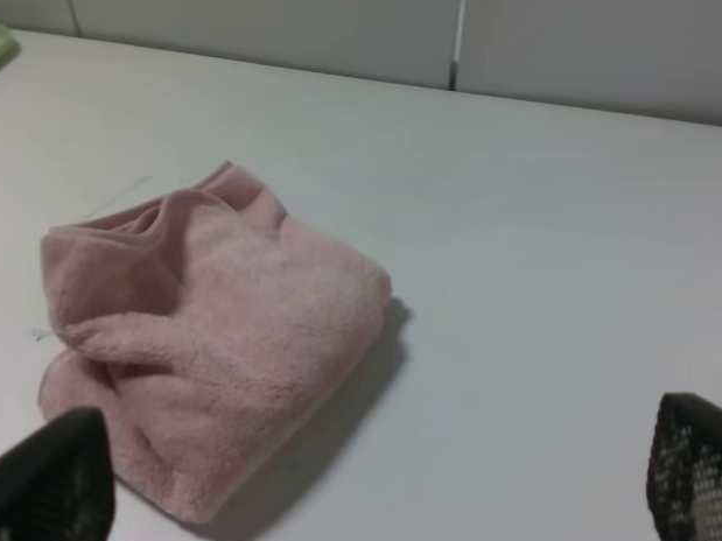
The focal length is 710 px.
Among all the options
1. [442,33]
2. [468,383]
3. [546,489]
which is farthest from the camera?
[442,33]

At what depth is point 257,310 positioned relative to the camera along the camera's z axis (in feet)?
1.38

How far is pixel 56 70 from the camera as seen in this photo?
28.27 inches

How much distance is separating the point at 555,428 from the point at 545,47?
36.6 cm

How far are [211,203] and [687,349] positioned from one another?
33.4cm

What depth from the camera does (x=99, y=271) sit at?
0.40 m

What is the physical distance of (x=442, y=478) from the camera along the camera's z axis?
403 mm

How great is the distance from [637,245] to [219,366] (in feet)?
1.09

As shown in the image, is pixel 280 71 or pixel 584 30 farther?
pixel 280 71

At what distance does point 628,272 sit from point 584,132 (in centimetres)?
17.5

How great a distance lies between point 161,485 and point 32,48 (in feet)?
1.84

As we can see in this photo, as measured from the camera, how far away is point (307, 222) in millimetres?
557

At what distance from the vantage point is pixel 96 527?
3.98 inches

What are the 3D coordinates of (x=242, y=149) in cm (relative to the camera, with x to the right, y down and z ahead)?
(-10.4, -10.6, 62.6)

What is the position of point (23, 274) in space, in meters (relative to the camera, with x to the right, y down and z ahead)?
(-0.243, 0.003, 0.517)

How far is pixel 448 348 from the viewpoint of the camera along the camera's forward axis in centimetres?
46.8

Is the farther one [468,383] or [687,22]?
[687,22]

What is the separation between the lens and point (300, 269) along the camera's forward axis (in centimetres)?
45.4

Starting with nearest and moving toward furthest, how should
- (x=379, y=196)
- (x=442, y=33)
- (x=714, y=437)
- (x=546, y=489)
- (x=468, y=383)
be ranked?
1. (x=714, y=437)
2. (x=546, y=489)
3. (x=468, y=383)
4. (x=379, y=196)
5. (x=442, y=33)

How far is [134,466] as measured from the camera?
1.259ft

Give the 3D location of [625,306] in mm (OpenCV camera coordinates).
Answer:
(183, 25, 495)

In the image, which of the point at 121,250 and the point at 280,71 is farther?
the point at 280,71

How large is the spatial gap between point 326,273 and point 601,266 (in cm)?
21.1
